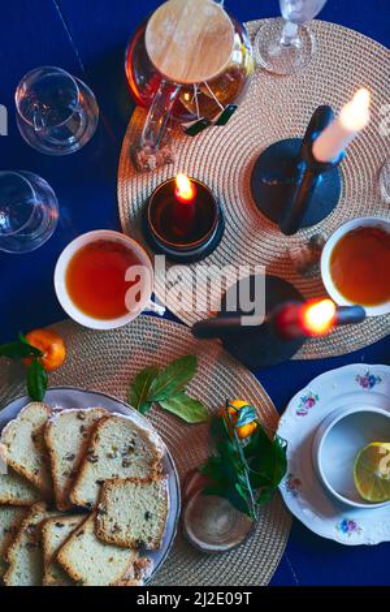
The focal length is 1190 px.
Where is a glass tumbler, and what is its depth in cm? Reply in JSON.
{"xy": [55, 111], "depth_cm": 114.2}
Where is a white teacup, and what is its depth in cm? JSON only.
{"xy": [143, 289], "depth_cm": 111.5}
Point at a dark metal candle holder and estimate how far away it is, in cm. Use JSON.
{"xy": [267, 332], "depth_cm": 112.6}
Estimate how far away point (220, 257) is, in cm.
114.1
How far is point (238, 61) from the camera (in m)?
1.072
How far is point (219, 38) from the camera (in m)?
1.039
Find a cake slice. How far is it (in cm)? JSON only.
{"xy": [69, 447], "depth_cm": 110.2}
